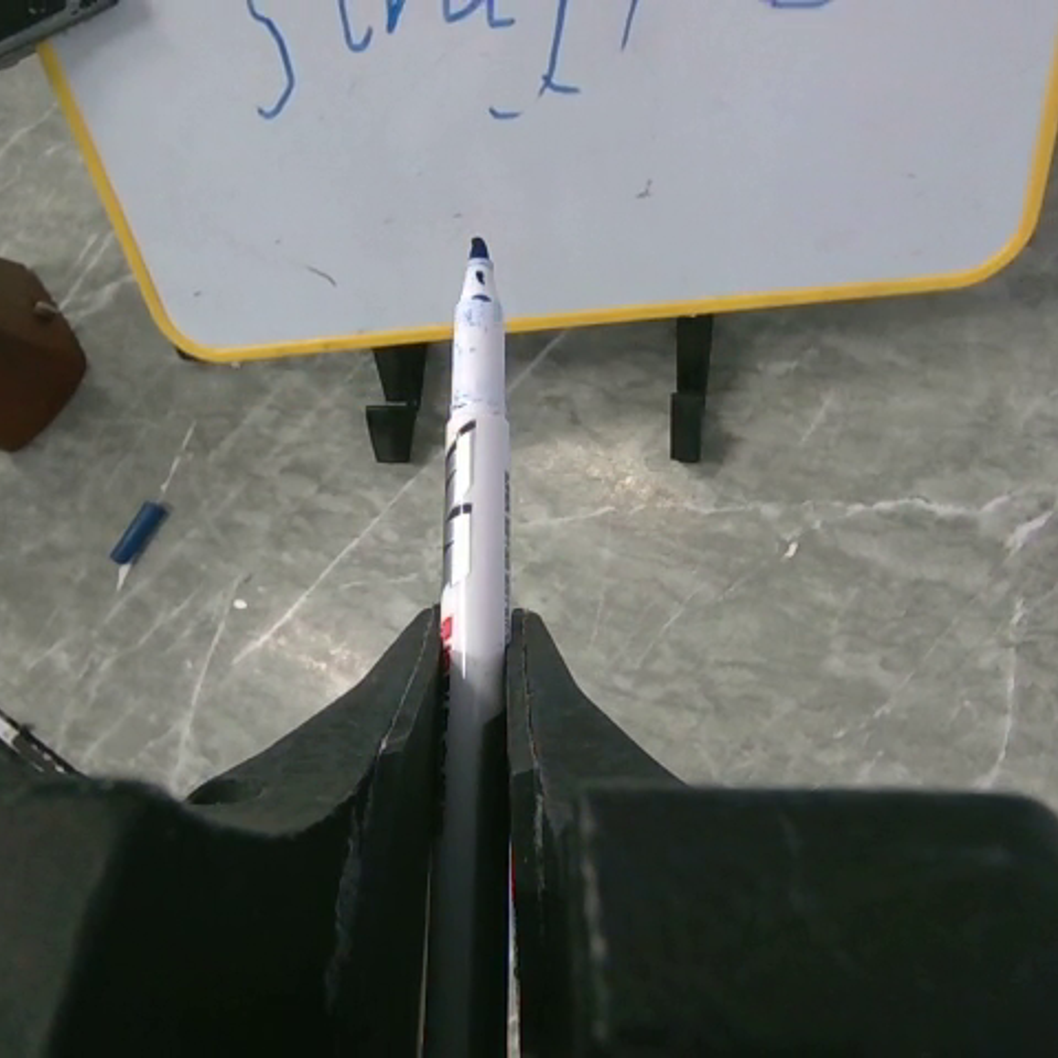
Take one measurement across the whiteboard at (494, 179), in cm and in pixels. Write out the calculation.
True span ≈ 34.2 cm
Edges: (95, 179), (1043, 179)
Apparent span = 1043 − 95 = 948 px
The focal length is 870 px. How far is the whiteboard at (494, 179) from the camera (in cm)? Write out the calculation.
Depth = focal length × true span ÷ apparent span = 870 × 34.2 ÷ 948 = 31.4 cm
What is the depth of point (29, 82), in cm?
61.5
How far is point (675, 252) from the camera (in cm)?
32.2
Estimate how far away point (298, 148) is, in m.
0.32
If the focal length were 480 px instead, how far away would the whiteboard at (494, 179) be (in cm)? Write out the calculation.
Depth = focal length × true span ÷ apparent span = 480 × 34.2 ÷ 948 = 17.3 cm
